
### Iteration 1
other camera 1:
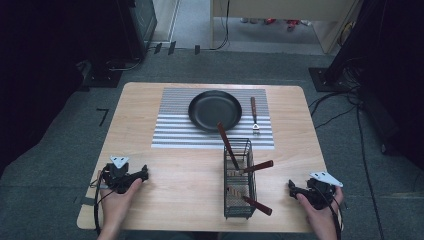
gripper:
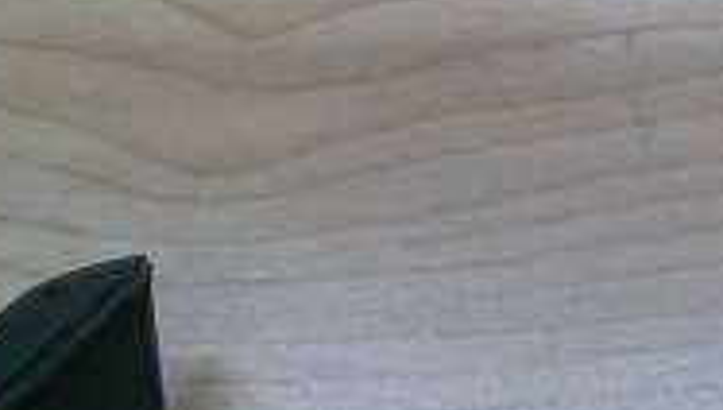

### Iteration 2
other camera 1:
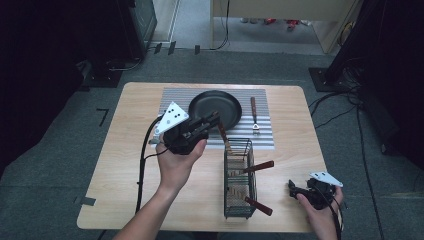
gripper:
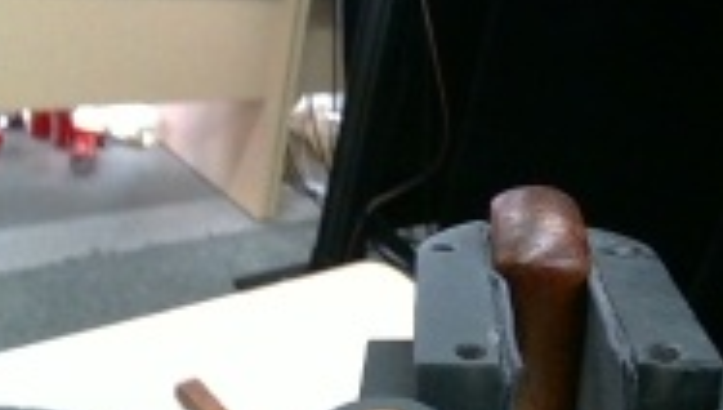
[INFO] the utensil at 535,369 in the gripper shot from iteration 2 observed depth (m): 0.094
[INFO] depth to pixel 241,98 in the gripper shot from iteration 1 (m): 0.132
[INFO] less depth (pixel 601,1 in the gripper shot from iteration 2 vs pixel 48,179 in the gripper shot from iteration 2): pixel 601,1 in the gripper shot from iteration 2
